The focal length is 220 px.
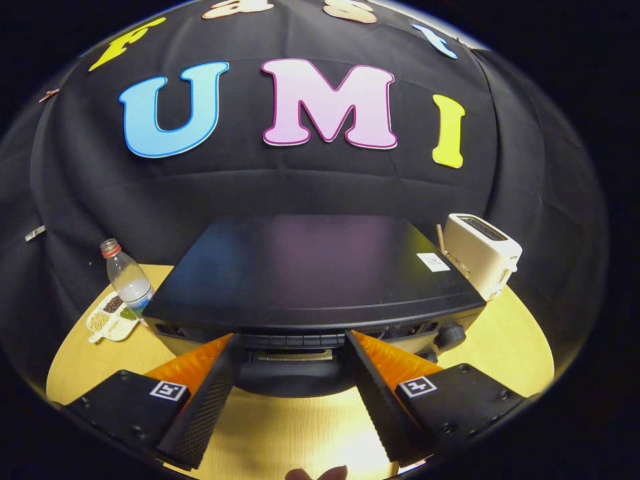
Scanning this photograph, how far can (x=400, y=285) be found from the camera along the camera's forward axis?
186 mm

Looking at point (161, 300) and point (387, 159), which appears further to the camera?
point (387, 159)

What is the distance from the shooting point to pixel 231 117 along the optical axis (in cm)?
40.5

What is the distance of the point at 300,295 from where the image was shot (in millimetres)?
168

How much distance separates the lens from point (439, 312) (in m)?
0.152

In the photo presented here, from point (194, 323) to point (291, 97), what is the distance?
546 millimetres

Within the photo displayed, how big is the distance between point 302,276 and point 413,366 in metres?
0.130

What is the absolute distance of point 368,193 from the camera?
0.575 meters

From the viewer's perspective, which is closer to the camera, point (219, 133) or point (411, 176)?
point (219, 133)

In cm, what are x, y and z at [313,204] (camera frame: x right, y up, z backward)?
(-1.7, 10.8, -56.2)

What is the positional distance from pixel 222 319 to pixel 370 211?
0.538m

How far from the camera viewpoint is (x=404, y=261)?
0.222 meters

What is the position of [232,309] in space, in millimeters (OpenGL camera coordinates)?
(-65, -61, -145)

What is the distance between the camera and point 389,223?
31.6 centimetres

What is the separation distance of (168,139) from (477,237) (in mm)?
791

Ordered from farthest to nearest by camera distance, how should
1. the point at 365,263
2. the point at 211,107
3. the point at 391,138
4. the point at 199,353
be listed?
the point at 391,138, the point at 211,107, the point at 365,263, the point at 199,353

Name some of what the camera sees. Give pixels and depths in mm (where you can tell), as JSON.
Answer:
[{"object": "divided snack tray", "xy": [110, 320]}, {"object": "dark curved handle", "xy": [292, 380]}, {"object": "knob", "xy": [450, 335]}, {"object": "toaster oven", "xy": [309, 273], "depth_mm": 196}, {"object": "small white toaster", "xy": [482, 253]}, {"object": "clear bottle", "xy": [127, 277]}]

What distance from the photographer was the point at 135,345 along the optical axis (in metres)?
0.223
